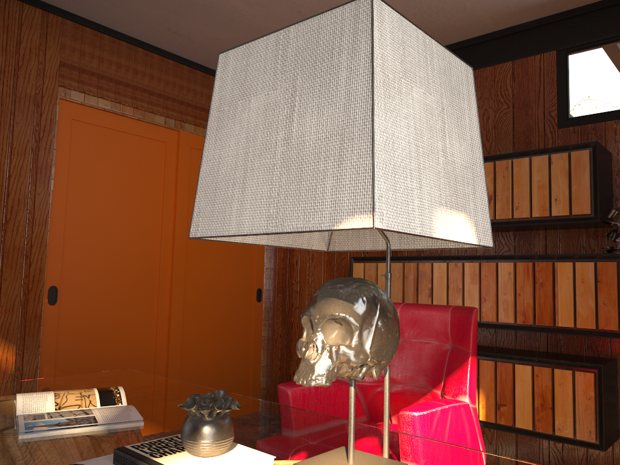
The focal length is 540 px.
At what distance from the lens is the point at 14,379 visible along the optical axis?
2863 millimetres

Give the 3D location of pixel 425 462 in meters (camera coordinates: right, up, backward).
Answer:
(0.26, -0.52, -1.22)

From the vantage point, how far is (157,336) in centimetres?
358

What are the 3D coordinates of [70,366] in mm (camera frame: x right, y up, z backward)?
(-1404, -783, -3148)

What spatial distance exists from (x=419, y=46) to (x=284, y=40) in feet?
0.57

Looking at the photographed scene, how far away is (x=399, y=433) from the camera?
1.44m

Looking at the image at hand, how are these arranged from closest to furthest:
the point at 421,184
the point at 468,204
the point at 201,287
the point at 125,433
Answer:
1. the point at 421,184
2. the point at 468,204
3. the point at 125,433
4. the point at 201,287

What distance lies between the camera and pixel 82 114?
3.25 metres

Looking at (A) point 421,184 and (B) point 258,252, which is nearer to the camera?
(A) point 421,184

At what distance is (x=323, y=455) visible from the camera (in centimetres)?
81

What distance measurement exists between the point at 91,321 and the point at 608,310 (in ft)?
9.24

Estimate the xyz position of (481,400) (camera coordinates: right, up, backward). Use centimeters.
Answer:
(90, -88, -282)

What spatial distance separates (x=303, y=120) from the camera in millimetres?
652

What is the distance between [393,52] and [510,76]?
2.87 meters

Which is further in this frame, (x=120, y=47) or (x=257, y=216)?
(x=120, y=47)

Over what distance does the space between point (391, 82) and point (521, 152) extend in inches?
95.4

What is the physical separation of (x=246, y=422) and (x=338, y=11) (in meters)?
1.21

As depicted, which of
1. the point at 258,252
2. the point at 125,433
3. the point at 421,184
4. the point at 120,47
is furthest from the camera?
the point at 258,252

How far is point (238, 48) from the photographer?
76cm

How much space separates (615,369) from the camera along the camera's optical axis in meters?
2.67

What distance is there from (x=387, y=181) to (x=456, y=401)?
1417 millimetres

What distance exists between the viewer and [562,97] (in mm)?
2995

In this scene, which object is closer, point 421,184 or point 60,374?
point 421,184
